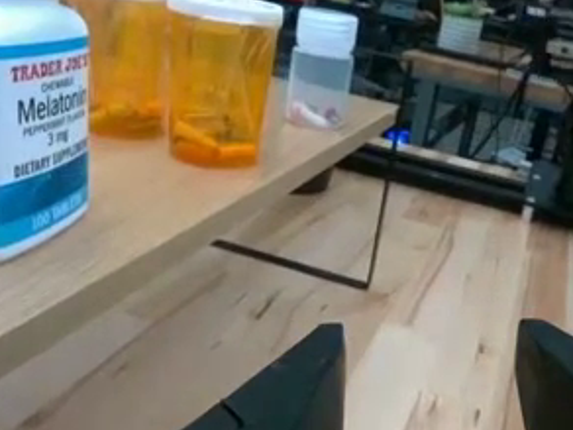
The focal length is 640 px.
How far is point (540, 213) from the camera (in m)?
0.744
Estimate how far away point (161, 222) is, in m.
0.205
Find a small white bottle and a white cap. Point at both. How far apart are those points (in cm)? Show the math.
Small white bottle: pixel (318, 85), depth ~ 36.3 cm
White cap: pixel (322, 26), depth ~ 35.2 cm
Difference in the image plane ~ 3.0 cm
Depth difference = 36.3 - 35.2 = 1.1 cm
Total distance = sqrt(difference in the image plane**2 + depth difference**2) = sqrt(3.0**2 + 1.1**2) = 3.2 cm
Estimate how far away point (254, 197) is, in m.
0.249
